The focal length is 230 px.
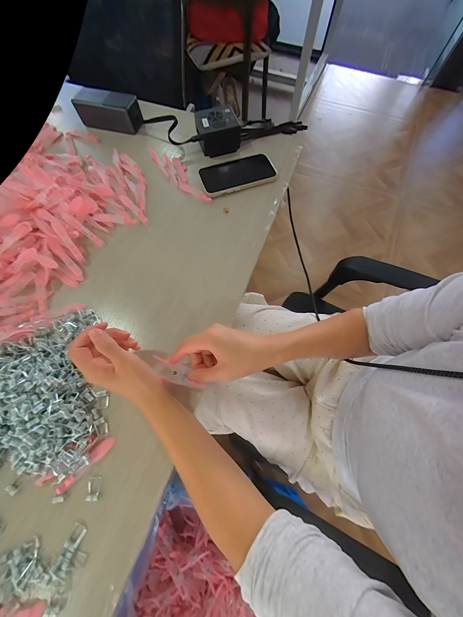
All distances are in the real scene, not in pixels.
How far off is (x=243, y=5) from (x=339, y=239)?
1.023m

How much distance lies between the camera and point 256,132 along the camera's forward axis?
18.73 inches

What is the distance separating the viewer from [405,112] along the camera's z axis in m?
1.787

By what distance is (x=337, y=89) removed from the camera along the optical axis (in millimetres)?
1694

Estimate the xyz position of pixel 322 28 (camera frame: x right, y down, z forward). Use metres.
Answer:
(0.649, -2.005, 1.651)

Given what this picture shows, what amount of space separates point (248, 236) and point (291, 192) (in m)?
1.185

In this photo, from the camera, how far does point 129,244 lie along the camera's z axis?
401 millimetres

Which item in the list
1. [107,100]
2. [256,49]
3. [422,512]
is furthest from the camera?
[256,49]

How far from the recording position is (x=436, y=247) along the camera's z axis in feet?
4.303

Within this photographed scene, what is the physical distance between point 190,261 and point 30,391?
0.911 feet

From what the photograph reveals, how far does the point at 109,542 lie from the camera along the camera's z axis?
266 millimetres

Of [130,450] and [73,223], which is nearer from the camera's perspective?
[130,450]

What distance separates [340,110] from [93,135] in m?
1.921

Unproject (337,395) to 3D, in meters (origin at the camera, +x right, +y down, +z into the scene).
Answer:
(0.185, 0.152, 0.403)

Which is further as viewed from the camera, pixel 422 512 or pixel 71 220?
pixel 71 220

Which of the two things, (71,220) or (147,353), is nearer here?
(147,353)

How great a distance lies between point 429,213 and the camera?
1.319 meters

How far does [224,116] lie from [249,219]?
0.205 m

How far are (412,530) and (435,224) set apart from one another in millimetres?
1647

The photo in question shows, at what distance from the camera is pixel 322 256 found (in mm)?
1226

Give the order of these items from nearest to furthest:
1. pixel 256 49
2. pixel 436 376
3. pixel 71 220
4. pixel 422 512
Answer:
pixel 422 512 < pixel 436 376 < pixel 71 220 < pixel 256 49

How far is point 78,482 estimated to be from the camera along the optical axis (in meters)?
0.285

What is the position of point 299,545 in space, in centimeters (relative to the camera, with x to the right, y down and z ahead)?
(6.2, 21.6, 21.0)
